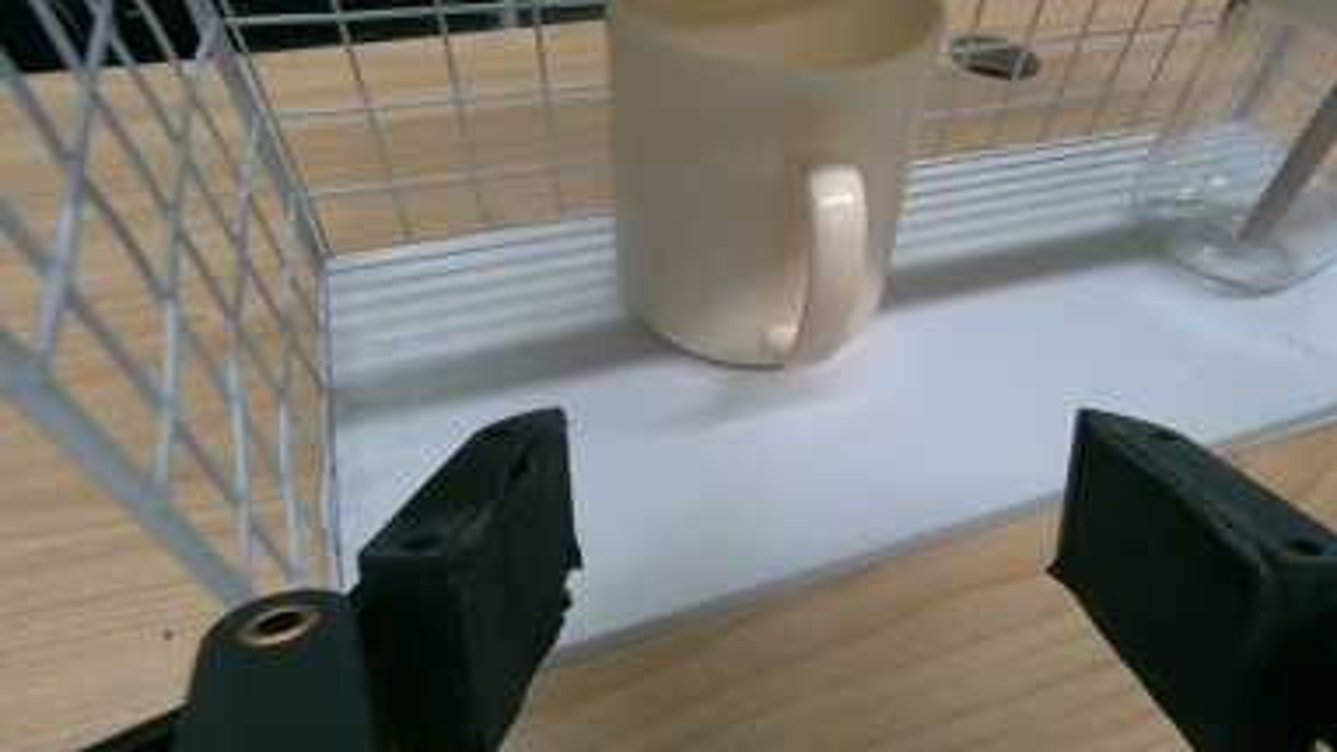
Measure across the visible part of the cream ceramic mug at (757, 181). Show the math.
Actual span ≈ 7.4 cm
Endpoints: (614, 181), (904, 181)
Apparent span = 904 - 614 = 290 px
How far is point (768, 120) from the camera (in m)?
0.163
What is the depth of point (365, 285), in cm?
23.7
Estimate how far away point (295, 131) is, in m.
0.312
